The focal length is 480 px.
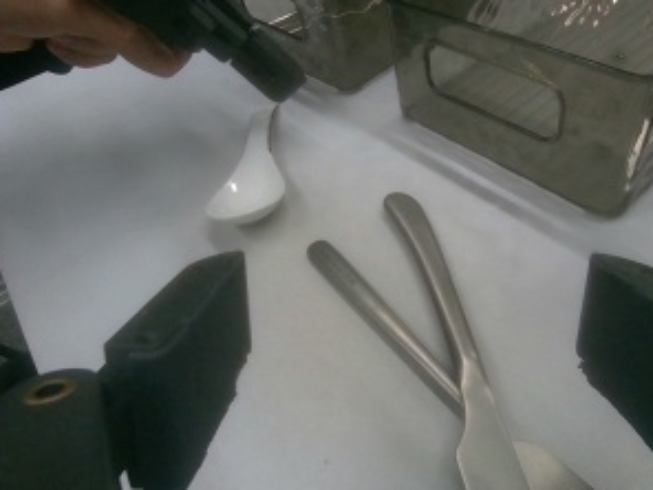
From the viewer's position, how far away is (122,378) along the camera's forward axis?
0.068 metres

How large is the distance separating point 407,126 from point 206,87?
177 mm

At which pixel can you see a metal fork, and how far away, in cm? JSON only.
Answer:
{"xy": [546, 473], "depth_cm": 15.3}

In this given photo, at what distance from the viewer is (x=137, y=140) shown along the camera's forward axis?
35.8 cm

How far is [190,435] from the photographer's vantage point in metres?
0.076

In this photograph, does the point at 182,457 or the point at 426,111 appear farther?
the point at 426,111

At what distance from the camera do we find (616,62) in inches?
11.54

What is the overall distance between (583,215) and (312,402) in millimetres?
156

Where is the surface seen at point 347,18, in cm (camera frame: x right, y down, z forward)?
(1.4, -14.4, 30.4)

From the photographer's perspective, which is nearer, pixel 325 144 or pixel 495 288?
pixel 495 288

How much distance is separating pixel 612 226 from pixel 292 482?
0.181 meters

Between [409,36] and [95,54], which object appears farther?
[95,54]

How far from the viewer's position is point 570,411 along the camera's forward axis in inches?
6.60

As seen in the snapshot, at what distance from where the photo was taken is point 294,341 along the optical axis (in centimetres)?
21.6

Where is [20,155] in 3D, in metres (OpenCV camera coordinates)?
(-0.225, -0.066, 0.376)

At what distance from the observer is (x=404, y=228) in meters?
0.240

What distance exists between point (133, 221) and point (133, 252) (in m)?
0.027

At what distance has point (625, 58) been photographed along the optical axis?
0.294 metres
